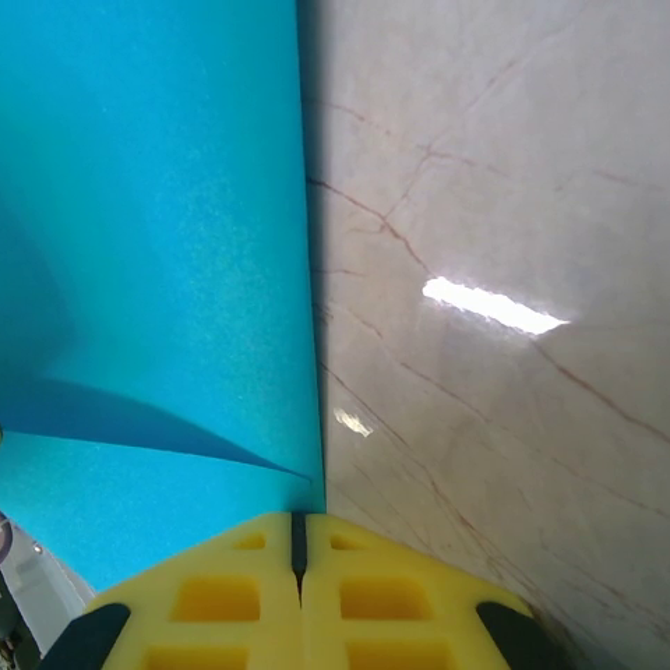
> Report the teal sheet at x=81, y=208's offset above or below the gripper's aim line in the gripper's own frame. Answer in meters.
The gripper should go 0.053 meters up.
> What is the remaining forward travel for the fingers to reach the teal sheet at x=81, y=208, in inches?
Approx. 0.7 inches.
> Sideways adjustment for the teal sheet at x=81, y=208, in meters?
Approximately 0.035 meters to the left.
